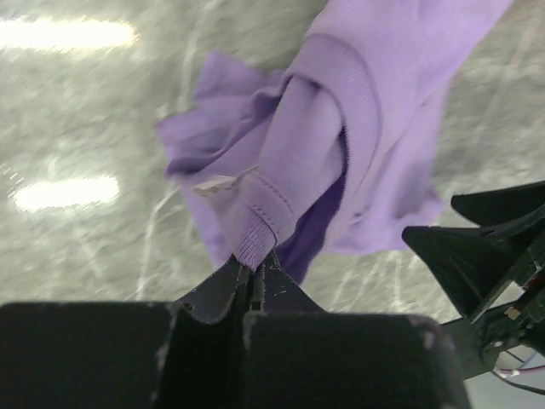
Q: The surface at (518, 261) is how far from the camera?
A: 7.8 inches
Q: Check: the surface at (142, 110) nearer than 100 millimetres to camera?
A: no
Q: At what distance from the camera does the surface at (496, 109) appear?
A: 13.2 inches
